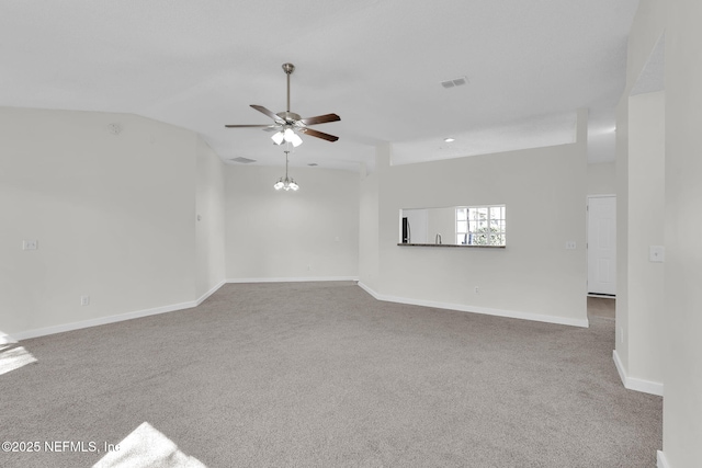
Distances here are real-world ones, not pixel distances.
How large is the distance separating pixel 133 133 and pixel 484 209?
5490 millimetres

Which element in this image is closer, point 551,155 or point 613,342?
point 613,342

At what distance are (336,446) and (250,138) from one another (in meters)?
5.25

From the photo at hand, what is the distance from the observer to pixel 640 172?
103 inches

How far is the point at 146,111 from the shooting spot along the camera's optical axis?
468cm

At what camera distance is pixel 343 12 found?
2570mm

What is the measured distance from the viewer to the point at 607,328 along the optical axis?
4449 mm

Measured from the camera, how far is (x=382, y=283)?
20.7 ft

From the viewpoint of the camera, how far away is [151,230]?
5109mm

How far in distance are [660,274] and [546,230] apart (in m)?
2.36

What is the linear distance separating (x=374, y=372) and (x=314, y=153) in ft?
17.0

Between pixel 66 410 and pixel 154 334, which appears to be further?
pixel 154 334

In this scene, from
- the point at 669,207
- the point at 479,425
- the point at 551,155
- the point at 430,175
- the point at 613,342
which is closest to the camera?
the point at 669,207

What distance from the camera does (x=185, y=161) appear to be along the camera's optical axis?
550 cm

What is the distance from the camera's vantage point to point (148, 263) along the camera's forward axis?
5.08 metres

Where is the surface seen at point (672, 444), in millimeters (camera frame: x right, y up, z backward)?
(1534, -1003, -1628)

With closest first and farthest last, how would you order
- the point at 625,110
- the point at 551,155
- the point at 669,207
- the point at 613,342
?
the point at 669,207, the point at 625,110, the point at 613,342, the point at 551,155

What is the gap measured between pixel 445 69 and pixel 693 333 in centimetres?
297

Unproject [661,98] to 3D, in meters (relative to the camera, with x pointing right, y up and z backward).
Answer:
(2.38, 1.04, -2.61)

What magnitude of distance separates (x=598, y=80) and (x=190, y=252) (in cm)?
596

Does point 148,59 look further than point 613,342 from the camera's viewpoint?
No

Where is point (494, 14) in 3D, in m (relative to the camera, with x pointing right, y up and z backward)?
(1.09, 1.67, -2.61)

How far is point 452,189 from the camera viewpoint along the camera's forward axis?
557 cm
